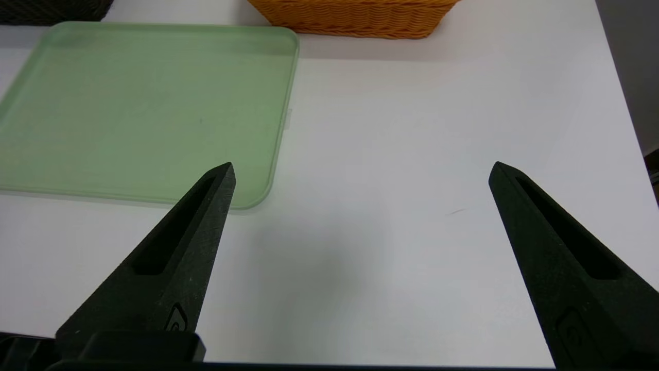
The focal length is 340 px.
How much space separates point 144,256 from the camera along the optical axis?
7.8 cm

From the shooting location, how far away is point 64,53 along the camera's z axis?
0.475m

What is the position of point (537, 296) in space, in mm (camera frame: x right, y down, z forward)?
(54, 29, 87)

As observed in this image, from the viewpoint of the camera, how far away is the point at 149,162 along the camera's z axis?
1.291ft

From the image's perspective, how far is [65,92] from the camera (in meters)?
0.445

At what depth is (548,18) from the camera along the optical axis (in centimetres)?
45.0

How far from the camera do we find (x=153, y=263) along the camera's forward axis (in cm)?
7.9

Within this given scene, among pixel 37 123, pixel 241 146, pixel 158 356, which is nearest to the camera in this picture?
pixel 158 356

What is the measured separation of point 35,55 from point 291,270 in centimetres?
49.1

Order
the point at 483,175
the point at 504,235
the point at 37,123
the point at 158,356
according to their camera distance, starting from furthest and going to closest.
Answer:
the point at 37,123
the point at 483,175
the point at 504,235
the point at 158,356

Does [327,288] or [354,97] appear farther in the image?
[354,97]

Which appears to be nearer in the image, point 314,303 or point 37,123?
point 314,303

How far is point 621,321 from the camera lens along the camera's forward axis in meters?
0.062

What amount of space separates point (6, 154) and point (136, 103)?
164 millimetres

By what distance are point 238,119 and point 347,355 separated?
0.290 m

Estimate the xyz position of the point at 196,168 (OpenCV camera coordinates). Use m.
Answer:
(-0.157, -0.023, 0.387)

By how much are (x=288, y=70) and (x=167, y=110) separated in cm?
16.2

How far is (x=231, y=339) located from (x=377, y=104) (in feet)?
0.990

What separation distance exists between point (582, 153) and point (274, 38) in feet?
1.333

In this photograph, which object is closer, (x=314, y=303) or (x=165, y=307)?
(x=165, y=307)

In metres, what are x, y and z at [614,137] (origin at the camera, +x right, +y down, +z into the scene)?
(0.317, -0.057, 0.371)

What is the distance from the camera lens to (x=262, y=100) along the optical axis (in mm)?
420

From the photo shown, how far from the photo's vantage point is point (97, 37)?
48.5cm
